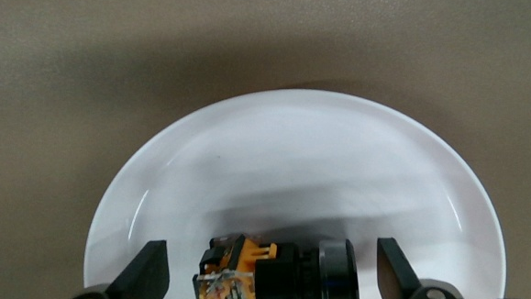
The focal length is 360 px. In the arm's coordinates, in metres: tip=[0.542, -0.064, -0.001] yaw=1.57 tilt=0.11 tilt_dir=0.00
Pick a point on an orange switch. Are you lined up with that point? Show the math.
Orange switch: at (276, 284)
Spot straight below the gripper: (272, 245)
Error right in the picture ≈ 0.003 m
Error up in the picture ≈ -0.006 m
Picture right, in the arm's axes = (cos(yaw), sin(yaw)) = (cos(1.57), sin(1.57)) = (0.001, 1.000)
Picture up, in the arm's axes = (-sin(yaw), cos(yaw)) = (-1.000, 0.001)
Move = error right × picture right + error up × picture up = 0.003 × (0.001, 1.000) + (-0.006) × (-1.000, 0.001) = (0.006, 0.003) m
New position = tip + move = (0.542, -0.064) + (0.006, 0.003) = (0.548, -0.061) m
Distance to move = √(0.006² + 0.003²) = 0.007 m
Lined up (within 0.02 m)? 0.007 < 0.02, so yes
